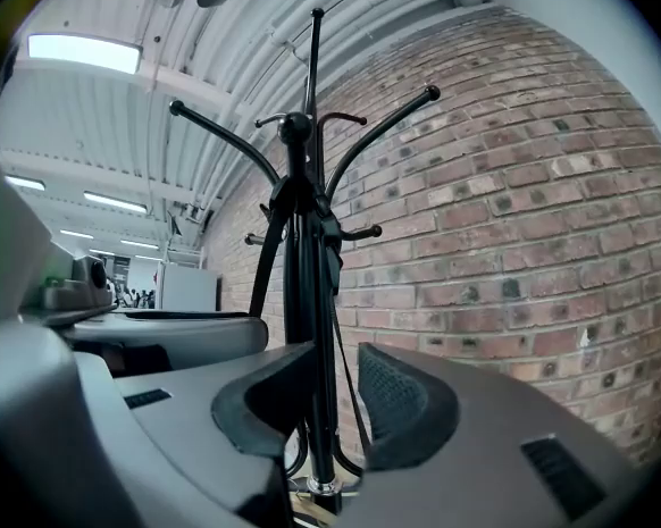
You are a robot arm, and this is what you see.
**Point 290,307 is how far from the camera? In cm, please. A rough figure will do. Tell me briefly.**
The distance between the lens and point 290,307 is 16 cm.

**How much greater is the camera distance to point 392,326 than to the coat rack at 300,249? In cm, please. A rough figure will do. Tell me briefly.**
Compared with the coat rack at 300,249, point 392,326 is farther from the lens by 24 cm.

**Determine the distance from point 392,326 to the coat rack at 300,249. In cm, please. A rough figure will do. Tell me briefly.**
Point 392,326 and the coat rack at 300,249 are 35 cm apart.

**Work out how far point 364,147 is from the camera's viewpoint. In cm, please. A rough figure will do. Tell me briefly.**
From the lens, point 364,147 is about 18 cm away.

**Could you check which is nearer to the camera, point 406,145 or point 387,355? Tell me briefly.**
Of point 406,145 and point 387,355, nearest the camera position is point 387,355.

